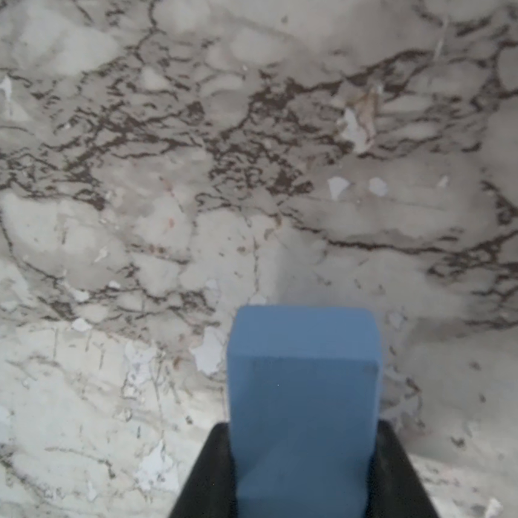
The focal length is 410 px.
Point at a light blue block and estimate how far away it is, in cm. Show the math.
Pixel: (306, 364)
Edge pixels: (230, 439), (373, 444)
Apparent size = sqrt((373 - 230)**2 + (444 - 439)**2) = 143 px
Physical size ~ 2.8 cm
Depth = focal length * physical size / apparent size = 410 * 2.8 / 143 = 8.0 cm
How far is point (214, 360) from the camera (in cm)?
10.7
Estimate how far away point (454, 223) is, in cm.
8.7
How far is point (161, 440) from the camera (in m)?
0.116
